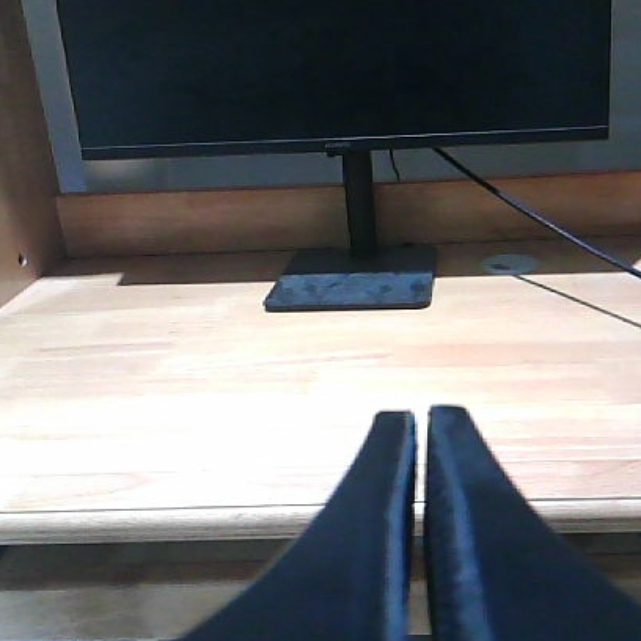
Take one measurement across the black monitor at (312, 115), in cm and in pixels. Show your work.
True size ~ 52.5 cm
Opposite edges: (76, 115), (608, 115)
Apparent size = 608 - 76 = 532 px
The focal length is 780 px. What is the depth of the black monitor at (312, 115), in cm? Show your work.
Depth = focal length * true size / apparent size = 780 * 52.5 / 532 = 77.0 cm
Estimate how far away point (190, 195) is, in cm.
96.4
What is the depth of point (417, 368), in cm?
66.4
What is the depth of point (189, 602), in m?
0.534
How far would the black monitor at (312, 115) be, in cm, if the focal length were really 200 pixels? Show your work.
Depth = focal length * true size / apparent size = 200 * 52.5 / 532 = 19.7 cm
